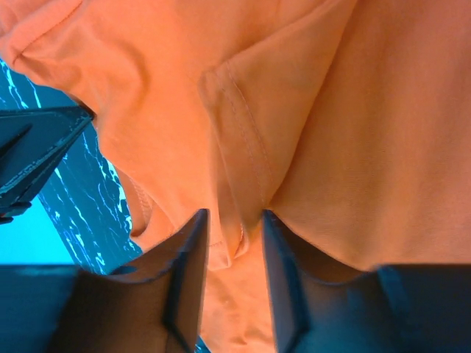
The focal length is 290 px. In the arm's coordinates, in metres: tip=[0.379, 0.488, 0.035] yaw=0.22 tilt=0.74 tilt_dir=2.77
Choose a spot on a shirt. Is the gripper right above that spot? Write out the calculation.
Shirt: at (353, 110)
Where the gripper would land: (237, 215)
Error right in the image ≈ 0.045 m
Error up in the image ≈ 0.059 m
Image right, in the arm's axes = (cos(yaw), sin(yaw)) = (cos(0.22), sin(0.22)) = (0.976, 0.218)
Image up, in the arm's axes = (-sin(yaw), cos(yaw)) = (-0.218, 0.976)
Move = error right × image right + error up × image up = 0.045 × (0.976, 0.218) + 0.059 × (-0.218, 0.976) = (0.031, 0.067) m
Goal = tip + move = (0.379, 0.488) + (0.031, 0.067) = (0.410, 0.555) m
Length of the move = √(0.031² + 0.067²) = 0.074 m
Lined up (within 0.02 m)? 0.074 ≥ 0.02, so no
